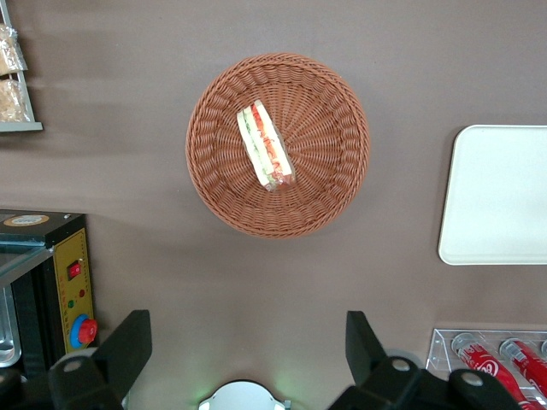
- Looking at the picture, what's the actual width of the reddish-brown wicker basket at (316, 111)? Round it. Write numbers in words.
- Eleven inches
